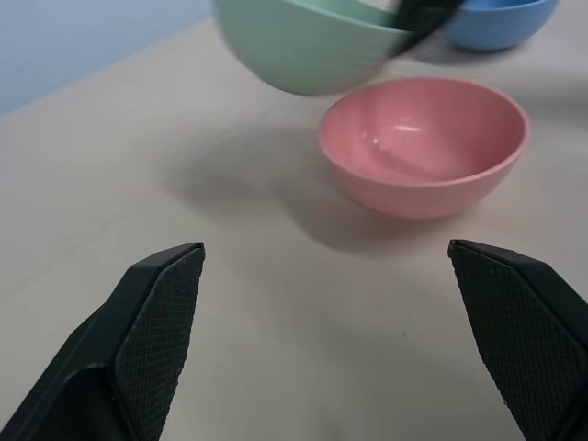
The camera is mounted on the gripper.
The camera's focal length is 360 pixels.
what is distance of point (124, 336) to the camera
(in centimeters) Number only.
6.0
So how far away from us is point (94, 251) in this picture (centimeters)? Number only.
29.5
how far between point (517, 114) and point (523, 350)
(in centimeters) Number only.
21.1
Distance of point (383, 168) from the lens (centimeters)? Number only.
28.3
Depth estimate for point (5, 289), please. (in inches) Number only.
11.2
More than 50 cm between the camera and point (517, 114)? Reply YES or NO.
NO
